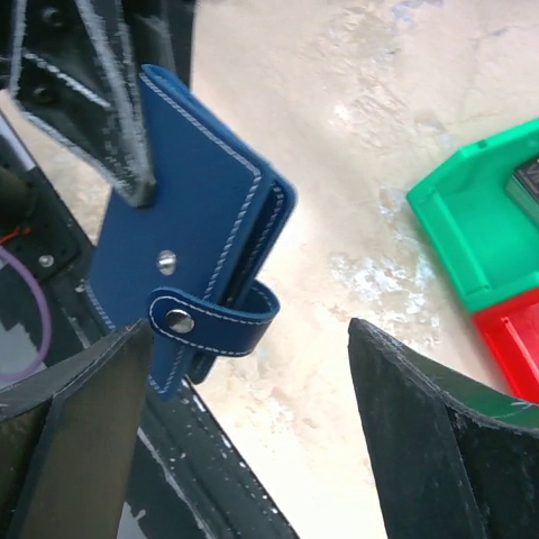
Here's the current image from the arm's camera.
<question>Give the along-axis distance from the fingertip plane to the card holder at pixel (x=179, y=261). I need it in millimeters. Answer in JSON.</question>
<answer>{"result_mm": 19}</answer>
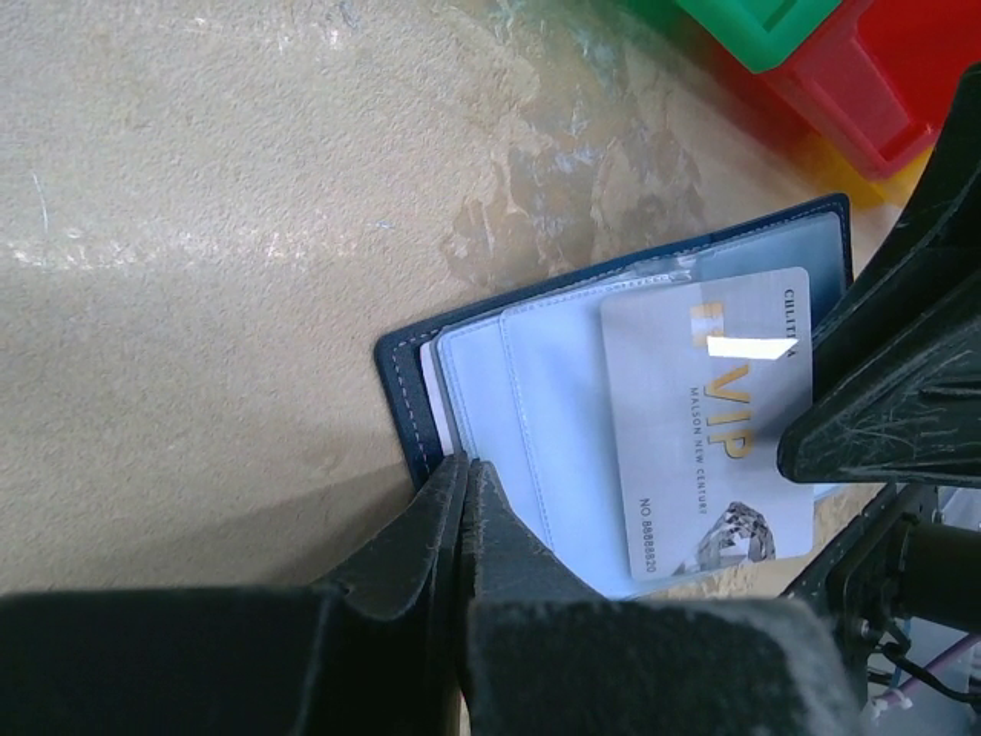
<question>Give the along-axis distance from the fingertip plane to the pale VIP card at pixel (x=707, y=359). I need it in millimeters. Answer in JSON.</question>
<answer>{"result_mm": 25}</answer>
